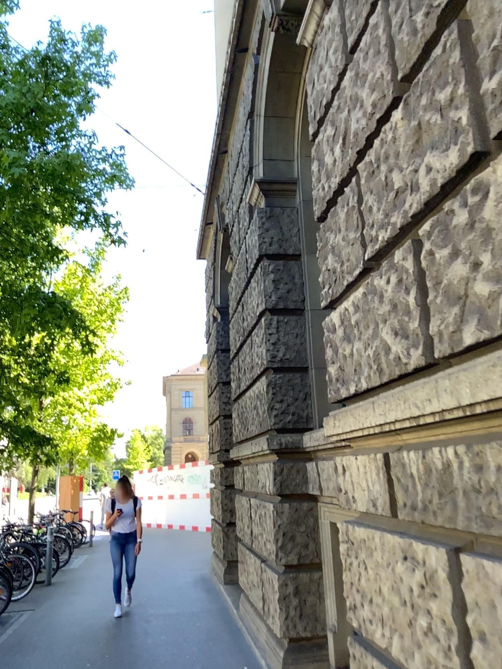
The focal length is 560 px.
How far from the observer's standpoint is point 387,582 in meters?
2.13

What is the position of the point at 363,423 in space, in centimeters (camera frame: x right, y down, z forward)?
(47, 38, 235)

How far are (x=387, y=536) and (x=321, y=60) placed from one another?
7.81 ft

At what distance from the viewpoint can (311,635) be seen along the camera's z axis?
4.24 meters

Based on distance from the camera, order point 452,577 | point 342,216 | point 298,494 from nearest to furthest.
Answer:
point 452,577 → point 342,216 → point 298,494

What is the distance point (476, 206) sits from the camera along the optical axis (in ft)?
5.00

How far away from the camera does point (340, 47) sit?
2.64 meters

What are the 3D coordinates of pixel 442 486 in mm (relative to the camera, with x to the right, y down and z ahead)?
(593, 479, 1738)

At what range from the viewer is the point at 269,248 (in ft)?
16.0

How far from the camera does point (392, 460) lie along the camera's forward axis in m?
2.09

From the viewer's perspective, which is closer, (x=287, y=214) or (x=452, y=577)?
(x=452, y=577)

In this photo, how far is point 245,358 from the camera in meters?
4.95

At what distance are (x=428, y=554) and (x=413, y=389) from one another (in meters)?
0.53

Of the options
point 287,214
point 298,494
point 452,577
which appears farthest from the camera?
point 287,214

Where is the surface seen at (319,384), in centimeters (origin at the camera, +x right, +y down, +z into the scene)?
(54, 42, 450)

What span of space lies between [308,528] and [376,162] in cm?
308

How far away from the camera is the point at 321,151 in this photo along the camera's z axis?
2.97m

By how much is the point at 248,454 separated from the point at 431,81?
11.8 ft

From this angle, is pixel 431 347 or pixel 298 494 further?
pixel 298 494

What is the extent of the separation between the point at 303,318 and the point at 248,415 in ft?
3.16

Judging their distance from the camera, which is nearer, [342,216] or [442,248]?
[442,248]

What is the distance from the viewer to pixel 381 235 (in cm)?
218

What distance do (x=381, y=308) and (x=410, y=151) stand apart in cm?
59
